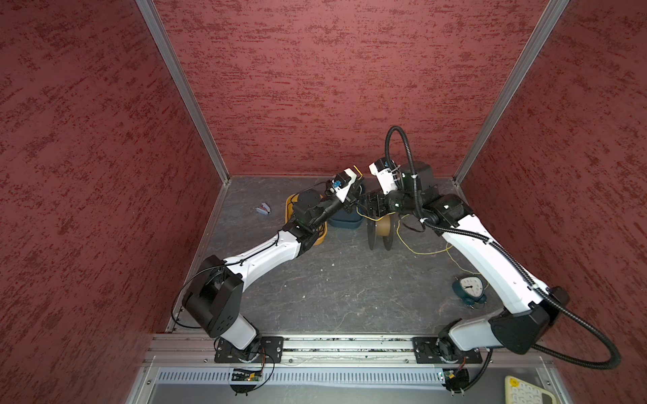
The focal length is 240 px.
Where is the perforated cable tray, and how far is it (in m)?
(221, 378), 0.722 m
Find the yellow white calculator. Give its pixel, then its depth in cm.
(517, 391), 67.7 cm
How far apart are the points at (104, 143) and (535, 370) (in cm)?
135.1
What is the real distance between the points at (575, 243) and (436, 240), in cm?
41.8
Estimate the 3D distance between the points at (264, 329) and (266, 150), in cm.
74.9
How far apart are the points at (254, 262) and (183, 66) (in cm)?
79.4
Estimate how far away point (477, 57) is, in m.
0.83
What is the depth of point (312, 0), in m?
0.71
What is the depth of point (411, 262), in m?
0.96
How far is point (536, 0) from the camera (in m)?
0.72
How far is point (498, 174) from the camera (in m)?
0.98
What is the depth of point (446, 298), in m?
0.87
